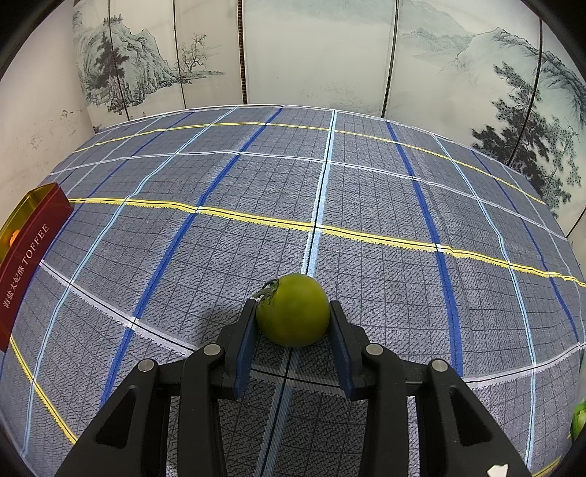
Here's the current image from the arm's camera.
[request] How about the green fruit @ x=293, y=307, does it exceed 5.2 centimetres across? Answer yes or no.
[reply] No.
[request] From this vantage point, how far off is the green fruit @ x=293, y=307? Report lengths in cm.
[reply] Roughly 9.7 centimetres.
